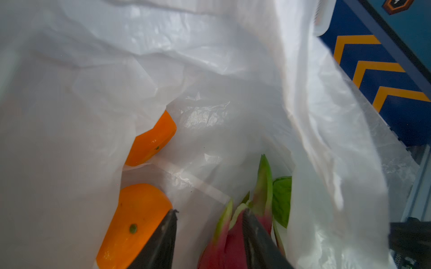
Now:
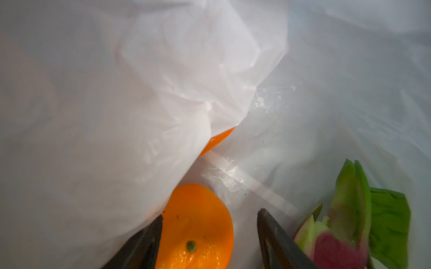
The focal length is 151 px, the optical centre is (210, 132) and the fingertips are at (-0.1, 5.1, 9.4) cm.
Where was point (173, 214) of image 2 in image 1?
[119, 204]
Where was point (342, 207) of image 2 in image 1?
[261, 191]
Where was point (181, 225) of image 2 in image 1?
[125, 211]
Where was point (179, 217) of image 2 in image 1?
[122, 205]
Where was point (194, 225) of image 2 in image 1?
[135, 211]
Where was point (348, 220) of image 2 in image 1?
[263, 200]
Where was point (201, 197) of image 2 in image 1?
[144, 190]
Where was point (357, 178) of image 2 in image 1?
[266, 168]
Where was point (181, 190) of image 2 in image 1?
[129, 187]
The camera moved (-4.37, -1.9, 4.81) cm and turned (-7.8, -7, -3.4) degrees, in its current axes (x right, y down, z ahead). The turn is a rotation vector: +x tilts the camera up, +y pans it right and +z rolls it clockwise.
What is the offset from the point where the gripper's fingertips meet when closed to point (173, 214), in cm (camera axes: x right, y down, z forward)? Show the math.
In image 1: (119, 204)
Lens distortion: small
Corrected for the turn = (119, 204) rotated by (7.8, 7, 3.4) degrees = (143, 172)
Shift in y = 172 - 214 = -42 px
Pixels from centre = 172 - 132 = 40 px
Depth = (focal length * move down - pixels from centre * move ahead) / shift = (151 * (-1.9) - 40 * 4.81) / (-42) = (-286.9 - 192.4) / (-42) = -479.3 / (-42) = 11.4 cm
Right of the camera ≈ -2.8 cm
Down from the camera ≈ 5.9 cm
From the fingertips = (right, down, depth) - fingertips = (-2.8, 5.9, 11.4) - (-0.1, 5.1, 9.4) = (-2.7, 0.8, 2.0) cm
Between the fingers? maybe
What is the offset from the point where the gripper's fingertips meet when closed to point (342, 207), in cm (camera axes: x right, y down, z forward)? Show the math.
In image 1: (261, 191)
Lens distortion: small
Corrected for the turn = (261, 191) rotated by (7.8, 7, 3.4) degrees = (277, 174)
Shift in x = 277 - 342 = -65 px
Pixels from centre = 277 - 210 = 67 px
Depth = (focal length * move right - pixels from centre * move ahead) / shift = (151 * (-4.37) - 67 * 4.81) / (-65) = (-659.87 - 322.27) / (-65) = -982.14 / (-65) = 15.1 cm
Right of the camera ≈ 13.3 cm
Down from the camera ≈ 7.1 cm
From the fingertips = (right, down, depth) - fingertips = (13.3, 7.1, 15.1) - (-0.1, 5.1, 9.4) = (13.4, 2.0, 5.7) cm
Between the fingers? no
